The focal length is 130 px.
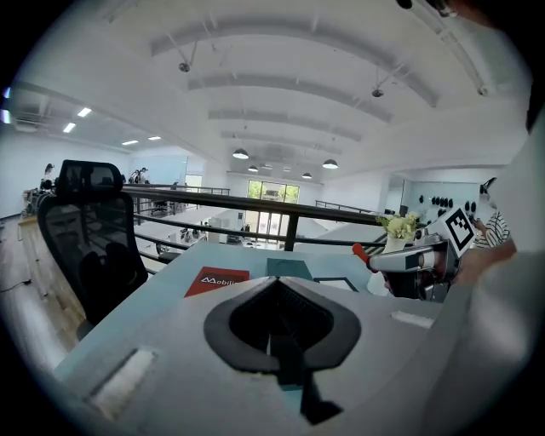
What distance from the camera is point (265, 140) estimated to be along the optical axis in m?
4.735

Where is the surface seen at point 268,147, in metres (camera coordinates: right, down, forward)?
(-0.245, -3.059, 5.467)

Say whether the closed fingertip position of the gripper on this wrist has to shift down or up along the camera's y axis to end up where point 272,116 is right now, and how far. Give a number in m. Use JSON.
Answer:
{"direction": "up", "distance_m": 3.295}

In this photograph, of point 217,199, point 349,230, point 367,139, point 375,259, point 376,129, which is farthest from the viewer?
point 367,139

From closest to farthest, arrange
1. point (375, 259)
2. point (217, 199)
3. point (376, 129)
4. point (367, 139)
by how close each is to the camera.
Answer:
point (375, 259)
point (217, 199)
point (376, 129)
point (367, 139)

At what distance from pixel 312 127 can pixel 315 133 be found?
13.55 inches

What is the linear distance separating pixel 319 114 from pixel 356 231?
11.527ft

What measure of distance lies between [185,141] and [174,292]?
13.702 ft

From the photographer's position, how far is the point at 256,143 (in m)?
5.315

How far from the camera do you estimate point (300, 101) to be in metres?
2.831

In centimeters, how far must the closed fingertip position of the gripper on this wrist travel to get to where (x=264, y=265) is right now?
48.1

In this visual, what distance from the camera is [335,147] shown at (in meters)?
4.797

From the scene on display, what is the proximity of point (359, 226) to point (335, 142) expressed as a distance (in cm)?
383.9

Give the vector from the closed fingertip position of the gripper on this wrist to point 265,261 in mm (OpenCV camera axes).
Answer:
(-50, 168, 478)

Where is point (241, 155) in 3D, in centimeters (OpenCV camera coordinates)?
(-103.4, -189.3, 381.5)

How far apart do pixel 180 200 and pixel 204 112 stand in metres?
4.441

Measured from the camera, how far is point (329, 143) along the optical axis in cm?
457.5

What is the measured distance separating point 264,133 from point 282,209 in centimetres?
495.0

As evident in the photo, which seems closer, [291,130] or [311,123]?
[311,123]

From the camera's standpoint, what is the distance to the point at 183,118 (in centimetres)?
254.3

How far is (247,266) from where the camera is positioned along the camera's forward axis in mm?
526

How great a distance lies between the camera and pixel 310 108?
3044 mm

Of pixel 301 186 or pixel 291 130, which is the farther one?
pixel 301 186

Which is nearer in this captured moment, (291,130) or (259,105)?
(259,105)

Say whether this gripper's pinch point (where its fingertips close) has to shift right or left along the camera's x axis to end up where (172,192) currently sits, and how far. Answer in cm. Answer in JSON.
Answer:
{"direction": "left", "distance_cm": 70.2}

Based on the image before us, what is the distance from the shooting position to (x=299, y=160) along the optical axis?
5.883 meters

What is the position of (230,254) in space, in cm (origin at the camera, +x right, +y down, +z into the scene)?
(-21.7, 19.5, 60.6)
